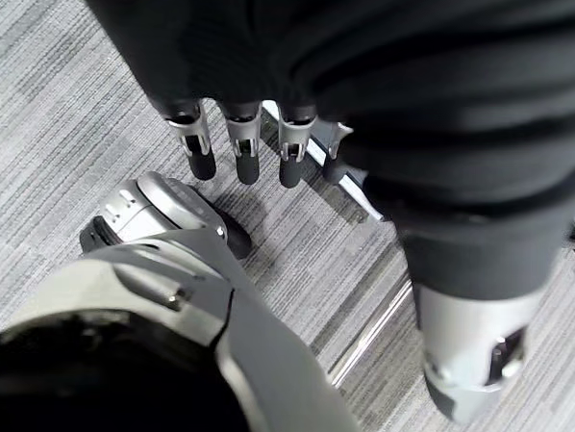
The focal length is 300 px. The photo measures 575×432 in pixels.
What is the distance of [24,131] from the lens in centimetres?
53.3

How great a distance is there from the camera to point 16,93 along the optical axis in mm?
528

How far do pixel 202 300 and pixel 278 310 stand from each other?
557 mm

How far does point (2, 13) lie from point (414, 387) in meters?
1.163

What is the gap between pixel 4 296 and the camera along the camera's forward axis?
1.781 feet

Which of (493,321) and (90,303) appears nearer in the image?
(493,321)

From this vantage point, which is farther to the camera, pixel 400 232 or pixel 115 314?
pixel 115 314

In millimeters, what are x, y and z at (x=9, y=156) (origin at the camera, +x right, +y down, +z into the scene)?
(-480, -102, 530)

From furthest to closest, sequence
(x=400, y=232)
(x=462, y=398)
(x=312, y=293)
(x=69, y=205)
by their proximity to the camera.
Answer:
1. (x=312, y=293)
2. (x=69, y=205)
3. (x=462, y=398)
4. (x=400, y=232)

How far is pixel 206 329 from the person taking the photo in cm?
11.1

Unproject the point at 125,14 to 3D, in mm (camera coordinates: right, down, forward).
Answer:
(-37, -46, 72)

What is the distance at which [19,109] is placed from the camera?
530 millimetres

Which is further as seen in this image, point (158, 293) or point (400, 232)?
point (158, 293)

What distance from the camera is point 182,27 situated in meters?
0.073

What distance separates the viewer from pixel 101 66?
0.552 meters

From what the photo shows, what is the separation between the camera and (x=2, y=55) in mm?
522

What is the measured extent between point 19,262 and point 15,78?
1.044ft

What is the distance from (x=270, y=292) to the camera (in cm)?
64.7

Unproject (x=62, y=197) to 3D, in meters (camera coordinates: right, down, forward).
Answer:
(-0.405, -0.032, 0.552)

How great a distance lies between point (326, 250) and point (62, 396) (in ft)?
1.988

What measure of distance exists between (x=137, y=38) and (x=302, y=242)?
58.8 centimetres

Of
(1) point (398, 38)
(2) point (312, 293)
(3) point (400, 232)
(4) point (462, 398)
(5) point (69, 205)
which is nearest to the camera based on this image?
(1) point (398, 38)

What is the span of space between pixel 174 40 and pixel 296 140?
4.41 inches
